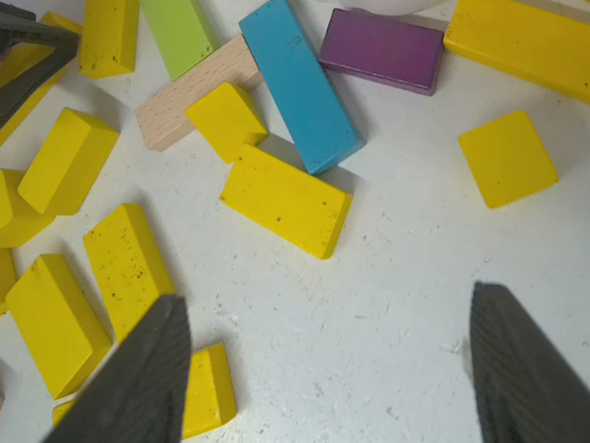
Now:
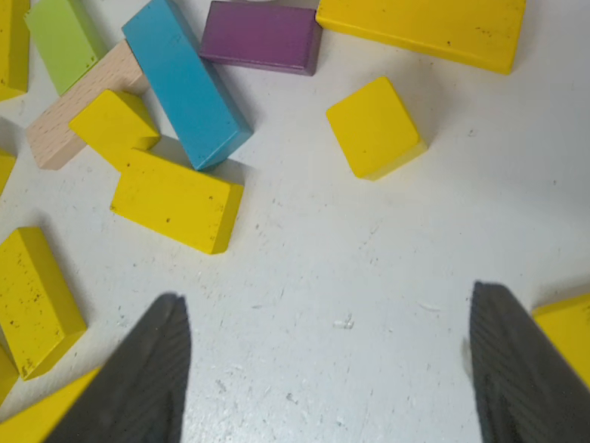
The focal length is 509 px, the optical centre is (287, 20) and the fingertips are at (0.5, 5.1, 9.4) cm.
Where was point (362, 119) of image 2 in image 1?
[497, 151]
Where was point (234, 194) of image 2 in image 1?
[346, 203]
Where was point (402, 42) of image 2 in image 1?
[533, 77]
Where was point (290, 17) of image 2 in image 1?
[416, 36]
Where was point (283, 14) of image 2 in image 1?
[409, 32]
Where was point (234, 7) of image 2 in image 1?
[357, 18]
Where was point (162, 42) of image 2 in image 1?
[280, 42]
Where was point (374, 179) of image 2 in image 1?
[494, 209]
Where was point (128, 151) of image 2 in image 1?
[239, 145]
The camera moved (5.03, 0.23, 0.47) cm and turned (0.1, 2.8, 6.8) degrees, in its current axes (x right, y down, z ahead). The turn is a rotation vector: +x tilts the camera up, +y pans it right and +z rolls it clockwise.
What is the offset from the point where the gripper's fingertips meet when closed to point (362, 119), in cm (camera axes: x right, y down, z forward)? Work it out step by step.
Same point in image 1: (497, 151)
Lens distortion: small
With the camera's turn undone = (497, 151) rotated by (-0.1, -2.8, -6.8) degrees = (482, 126)
Parallax in x = 482 - 362 = 120 px
Pixels from centre = 482 - 287 = 195 px
Depth = (focal length * move right - pixels from centre * move ahead) / parallax = (509 * 5.03 - 195 * 0.47) / 120 = (2560.27 - 91.65) / 120 = 2468.62 / 120 = 20.6 cm
Right of the camera: about 3.0 cm
Down from the camera: about 3.8 cm
From the fingertips = (right, down, depth) - fingertips = (3.0, 3.8, 20.6) - (0.5, 5.1, 9.4) = (2.5, -1.3, 11.2) cm
If I closed now, would that point be between the fingertips? no
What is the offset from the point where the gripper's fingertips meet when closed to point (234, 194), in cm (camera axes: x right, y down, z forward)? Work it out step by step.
Same point in image 1: (346, 203)
Lens distortion: small
With the camera's turn undone = (346, 203) rotated by (-0.1, -2.8, -6.8) degrees = (342, 196)
Parallax in x = 342 - 234 = 108 px
Pixels from centre = 342 - 287 = 55 px
Depth = (focal length * move right - pixels from centre * move ahead) / parallax = (509 * 5.03 - 55 * 0.47) / 108 = (2560.27 - 25.85) / 108 = 2534.42 / 108 = 23.5 cm
Right of the camera: about -2.5 cm
Down from the camera: about 7.5 cm
From the fingertips = (right, down, depth) - fingertips = (-2.5, 7.5, 23.5) - (0.5, 5.1, 9.4) = (-3.0, 2.4, 14.1) cm
If I closed now, would that point be between the fingertips? no
